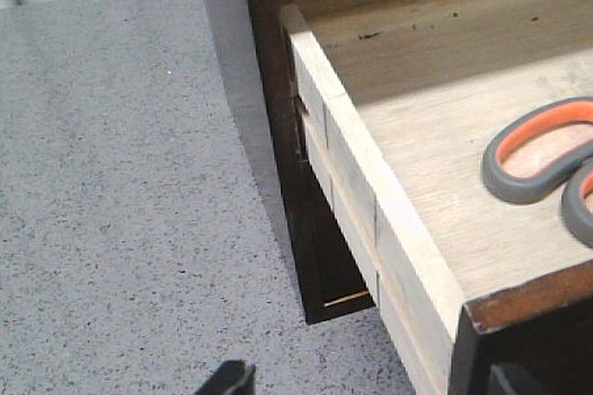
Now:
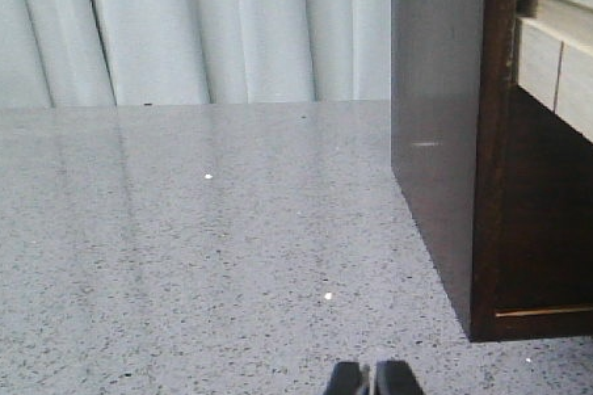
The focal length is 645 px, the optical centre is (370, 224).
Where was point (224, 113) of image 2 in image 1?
[38, 22]
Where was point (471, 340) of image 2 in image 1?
[308, 323]
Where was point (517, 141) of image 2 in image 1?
[316, 199]
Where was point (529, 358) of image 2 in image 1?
[352, 334]
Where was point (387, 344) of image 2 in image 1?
[243, 340]
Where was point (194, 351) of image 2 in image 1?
[83, 377]
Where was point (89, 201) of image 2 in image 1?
out of view
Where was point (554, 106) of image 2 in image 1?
[333, 212]
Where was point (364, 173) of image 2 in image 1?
[201, 111]
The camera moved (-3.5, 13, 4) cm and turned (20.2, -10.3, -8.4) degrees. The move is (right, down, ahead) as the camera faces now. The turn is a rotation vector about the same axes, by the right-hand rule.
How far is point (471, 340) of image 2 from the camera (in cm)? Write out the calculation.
In image 1: (308, 323)
Lens distortion: small
Corrected for the turn = (308, 323) rotated by (-20.2, 10.3, 8.4) degrees = (391, 576)
Parallax in y = 576 - 340 = 236 px
Pixels from centre = 576 - 224 = 352 px
Depth = (focal length * move down - pixels from centre * move ahead) / parallax = (645 * 13 - 352 * 4) / 236 = (8385 - 1408) / 236 = 6977 / 236 = 29.6 cm
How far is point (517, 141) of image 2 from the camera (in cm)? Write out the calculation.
In image 1: (316, 199)
Lens distortion: small
Corrected for the turn = (316, 199) rotated by (-20.2, 10.3, 8.4) degrees = (420, 434)
Parallax in y = 434 - 141 = 293 px
Pixels from centre = 434 - 224 = 210 px
Depth = (focal length * move down - pixels from centre * move ahead) / parallax = (645 * 13 - 210 * 4) / 293 = (8385 - 840) / 293 = 7545 / 293 = 25.8 cm
